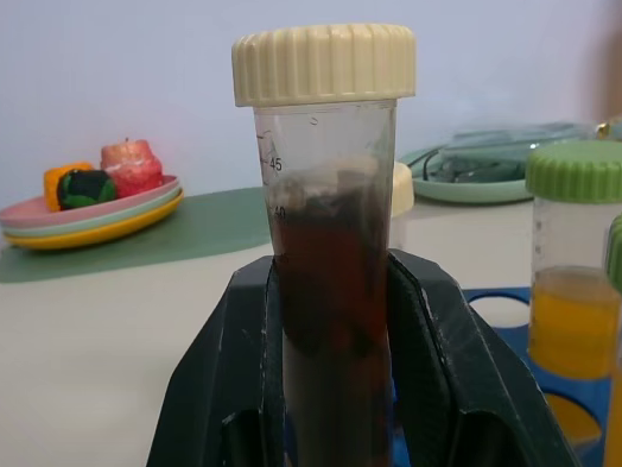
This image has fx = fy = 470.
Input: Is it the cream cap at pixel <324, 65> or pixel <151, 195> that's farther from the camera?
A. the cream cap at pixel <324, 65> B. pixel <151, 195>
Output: B.
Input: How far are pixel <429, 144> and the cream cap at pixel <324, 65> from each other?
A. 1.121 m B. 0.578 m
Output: B.
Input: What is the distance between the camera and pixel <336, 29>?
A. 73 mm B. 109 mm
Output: A.
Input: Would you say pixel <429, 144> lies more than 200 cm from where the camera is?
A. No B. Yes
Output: A.
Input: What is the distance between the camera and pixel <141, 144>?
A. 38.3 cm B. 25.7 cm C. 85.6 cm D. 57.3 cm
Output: D.
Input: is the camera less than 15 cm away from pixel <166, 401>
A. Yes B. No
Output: A.
